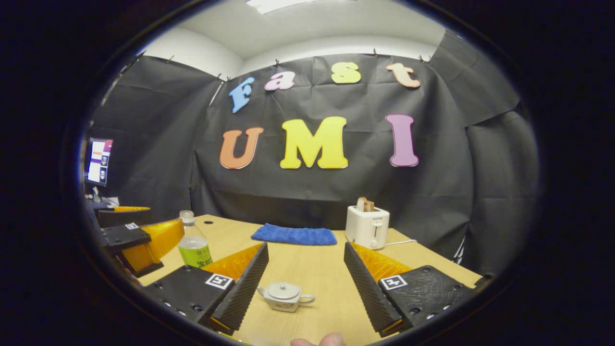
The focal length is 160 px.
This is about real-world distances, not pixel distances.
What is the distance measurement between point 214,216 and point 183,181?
408 millimetres

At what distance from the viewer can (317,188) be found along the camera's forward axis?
760mm

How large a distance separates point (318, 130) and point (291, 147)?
0.601ft

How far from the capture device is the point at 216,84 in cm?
103.3

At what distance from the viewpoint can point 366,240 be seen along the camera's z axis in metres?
0.473

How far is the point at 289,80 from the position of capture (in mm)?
892

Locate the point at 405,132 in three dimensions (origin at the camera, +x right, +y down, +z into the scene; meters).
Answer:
(0.478, -0.249, 0.624)

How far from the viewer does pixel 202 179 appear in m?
0.932

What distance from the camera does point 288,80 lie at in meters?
0.893

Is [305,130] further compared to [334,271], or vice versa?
[305,130]

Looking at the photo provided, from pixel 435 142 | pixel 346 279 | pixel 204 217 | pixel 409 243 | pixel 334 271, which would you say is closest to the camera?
pixel 346 279

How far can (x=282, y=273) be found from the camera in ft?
1.112

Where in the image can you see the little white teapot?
(284, 296)

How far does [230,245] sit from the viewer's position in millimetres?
474

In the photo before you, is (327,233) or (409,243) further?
(327,233)

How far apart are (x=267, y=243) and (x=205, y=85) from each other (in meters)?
1.568

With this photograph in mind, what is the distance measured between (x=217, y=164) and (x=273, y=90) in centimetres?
70.5

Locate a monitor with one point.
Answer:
(99, 161)

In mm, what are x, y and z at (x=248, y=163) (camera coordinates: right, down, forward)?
(-366, -91, 862)
